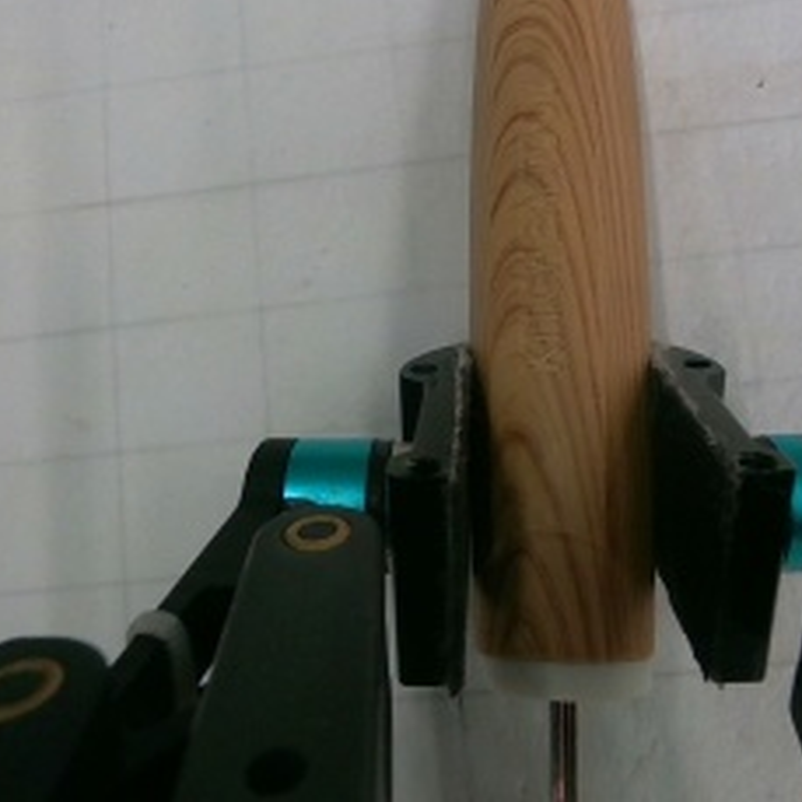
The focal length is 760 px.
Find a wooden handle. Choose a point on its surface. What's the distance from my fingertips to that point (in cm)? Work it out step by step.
Where the fingertips would meet: at (537, 437), depth ~ 11.2 cm
Wooden handle: at (562, 327), depth ~ 8.2 cm
Forward = object depth - fingertip depth = 8.2 - 11.2 = -3.0 cm
Right of the fingertips ~ 0.0 cm
Down from the fingertips ~ -1.4 cm
Total distance = sqrt(forward**2 + right**2 + down**2) = sqrt((-3.0)**2 + 0.0**2 + (-1.4)**2) = 3.3 cm
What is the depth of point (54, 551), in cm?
11.4
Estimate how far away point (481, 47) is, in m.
0.10
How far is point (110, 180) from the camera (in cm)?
12.2
